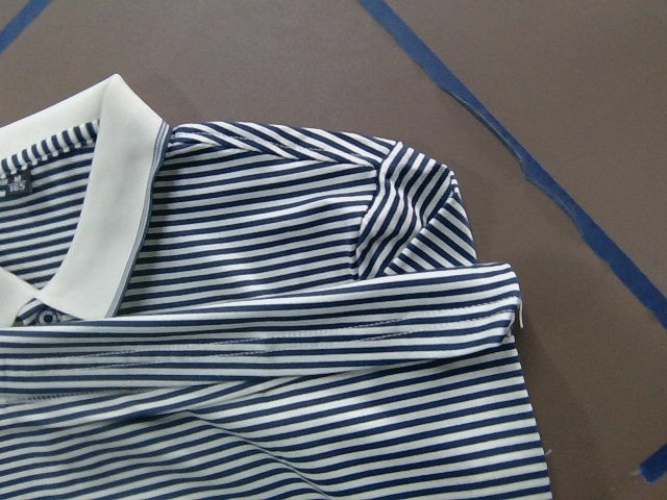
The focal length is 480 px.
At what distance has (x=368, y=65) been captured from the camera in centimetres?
25.2

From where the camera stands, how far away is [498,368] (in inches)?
9.08

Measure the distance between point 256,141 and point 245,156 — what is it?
10 millimetres

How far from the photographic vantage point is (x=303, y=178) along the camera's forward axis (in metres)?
0.25

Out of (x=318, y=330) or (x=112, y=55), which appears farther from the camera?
(x=112, y=55)

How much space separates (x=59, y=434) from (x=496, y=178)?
266 millimetres

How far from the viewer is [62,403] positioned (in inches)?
9.95

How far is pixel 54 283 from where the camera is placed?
259 mm

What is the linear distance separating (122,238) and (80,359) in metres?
0.07

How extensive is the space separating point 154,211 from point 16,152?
0.280ft

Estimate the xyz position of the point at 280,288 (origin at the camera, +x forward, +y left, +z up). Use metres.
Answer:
(0.250, 0.028, -0.021)

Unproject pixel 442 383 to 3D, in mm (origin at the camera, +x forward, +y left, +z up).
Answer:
(234, -52, -66)

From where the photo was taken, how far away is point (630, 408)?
23.0 cm

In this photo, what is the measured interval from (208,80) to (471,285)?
0.17 metres

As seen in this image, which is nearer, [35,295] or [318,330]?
[318,330]

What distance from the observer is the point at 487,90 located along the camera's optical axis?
9.61 inches

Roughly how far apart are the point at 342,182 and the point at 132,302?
0.13 meters

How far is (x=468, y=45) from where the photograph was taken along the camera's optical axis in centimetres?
24.6

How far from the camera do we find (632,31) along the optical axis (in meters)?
0.24

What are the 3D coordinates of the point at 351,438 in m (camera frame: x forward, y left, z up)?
(0.234, -0.008, -0.092)

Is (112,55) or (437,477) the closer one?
(437,477)
